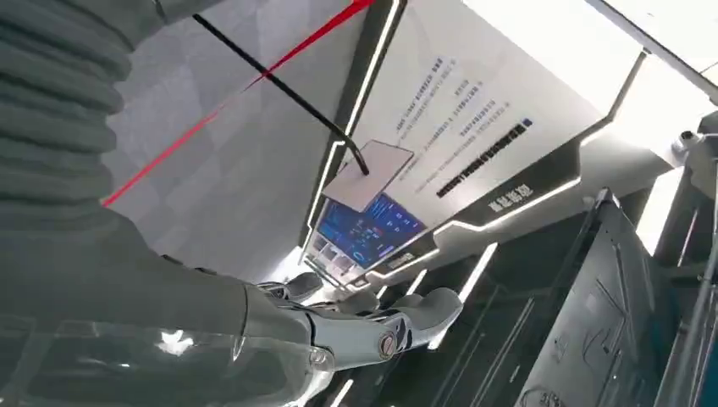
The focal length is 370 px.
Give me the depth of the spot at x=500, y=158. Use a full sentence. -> The depth of the spot at x=500, y=158 is 3.75 m.
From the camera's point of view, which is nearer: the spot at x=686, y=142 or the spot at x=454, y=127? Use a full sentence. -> Of the spot at x=686, y=142 and the spot at x=454, y=127, nearest the camera position is the spot at x=686, y=142.
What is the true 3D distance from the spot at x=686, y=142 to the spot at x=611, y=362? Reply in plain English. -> Straight-line distance, the spot at x=686, y=142 to the spot at x=611, y=362: 2.14 m.
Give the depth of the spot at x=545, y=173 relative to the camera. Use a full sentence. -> The estimated depth of the spot at x=545, y=173 from the camera is 3.54 m.
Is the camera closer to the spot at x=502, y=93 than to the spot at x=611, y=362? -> no
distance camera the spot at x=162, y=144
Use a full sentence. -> From where the picture was taken, the spot at x=162, y=144 is about 2.15 m away.
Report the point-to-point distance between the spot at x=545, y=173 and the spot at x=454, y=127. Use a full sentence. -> The direct distance between the spot at x=545, y=173 and the spot at x=454, y=127 works out to 1.00 m.
